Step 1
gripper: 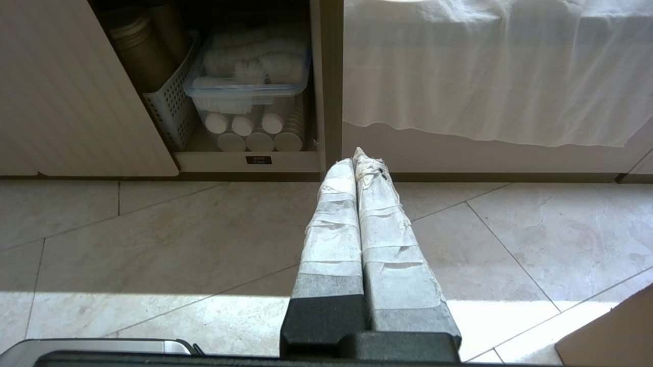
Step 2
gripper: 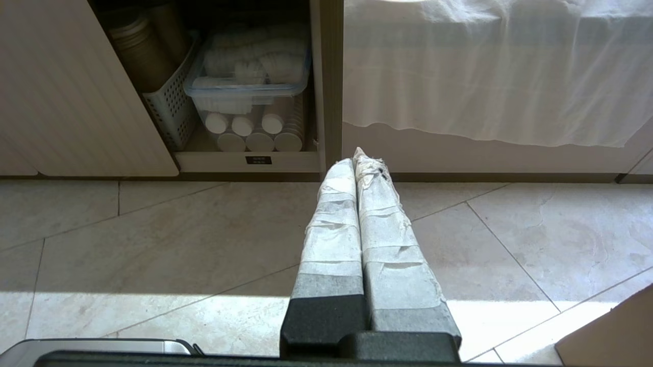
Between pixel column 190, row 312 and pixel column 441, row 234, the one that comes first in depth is pixel column 190, row 312.
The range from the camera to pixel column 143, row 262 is 0.810 m.
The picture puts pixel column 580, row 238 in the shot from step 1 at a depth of 0.820 m.
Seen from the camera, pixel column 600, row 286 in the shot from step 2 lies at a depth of 0.740 m.
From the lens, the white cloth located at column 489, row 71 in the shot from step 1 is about 0.659 m away.
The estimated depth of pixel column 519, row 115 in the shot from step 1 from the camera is 0.736 m.
